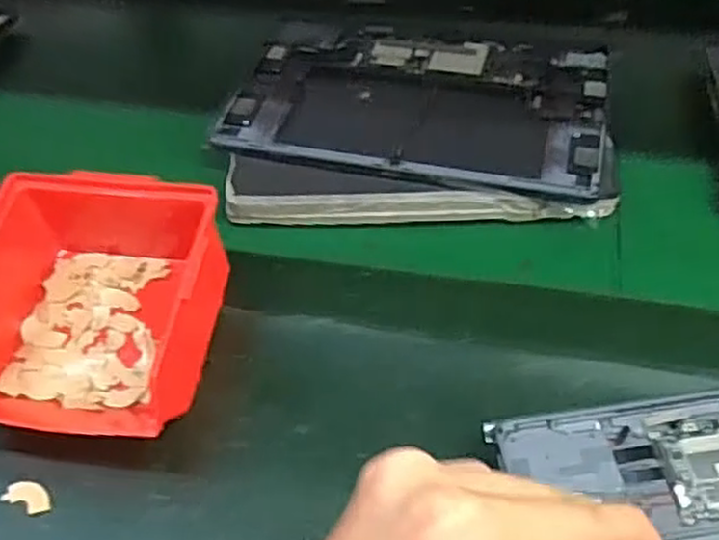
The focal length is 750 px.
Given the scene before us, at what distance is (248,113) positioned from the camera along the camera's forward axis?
519 millimetres

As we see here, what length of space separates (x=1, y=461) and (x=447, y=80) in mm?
373

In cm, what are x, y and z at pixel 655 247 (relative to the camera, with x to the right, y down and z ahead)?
(18.0, -1.4, 45.6)

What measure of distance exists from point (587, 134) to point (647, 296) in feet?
0.397

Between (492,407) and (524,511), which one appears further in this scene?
(492,407)

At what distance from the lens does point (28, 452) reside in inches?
15.32

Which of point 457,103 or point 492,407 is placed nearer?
point 492,407

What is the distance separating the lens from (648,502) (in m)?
0.332

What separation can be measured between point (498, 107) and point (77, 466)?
0.349 m

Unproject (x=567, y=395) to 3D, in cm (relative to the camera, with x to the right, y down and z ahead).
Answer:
(10.7, 6.5, 38.7)

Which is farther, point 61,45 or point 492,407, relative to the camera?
point 61,45

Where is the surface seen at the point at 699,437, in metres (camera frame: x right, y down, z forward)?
(0.158, 0.078, 0.350)

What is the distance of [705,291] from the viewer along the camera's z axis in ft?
1.420

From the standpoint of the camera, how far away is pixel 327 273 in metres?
0.449

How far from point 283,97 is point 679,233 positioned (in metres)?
0.277

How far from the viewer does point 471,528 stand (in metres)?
0.196

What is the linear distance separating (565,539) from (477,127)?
0.342 metres

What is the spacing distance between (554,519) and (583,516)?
0.012 metres

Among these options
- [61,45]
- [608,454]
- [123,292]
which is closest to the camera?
[608,454]

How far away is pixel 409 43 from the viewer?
0.567m

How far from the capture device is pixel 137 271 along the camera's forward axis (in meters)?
0.444

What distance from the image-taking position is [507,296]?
434mm

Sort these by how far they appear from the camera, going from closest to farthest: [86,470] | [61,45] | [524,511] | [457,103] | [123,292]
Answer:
[524,511]
[86,470]
[123,292]
[457,103]
[61,45]
